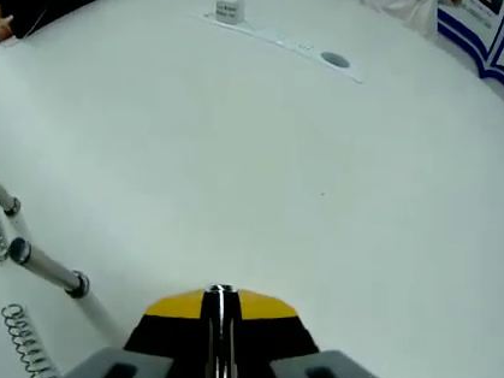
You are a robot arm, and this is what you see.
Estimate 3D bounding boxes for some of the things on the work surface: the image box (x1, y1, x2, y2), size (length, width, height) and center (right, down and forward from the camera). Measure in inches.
1. metal rod: [7, 237, 89, 297], [0.6, 0.5, 2.3], [-3.7, 1.7, 3.5] in

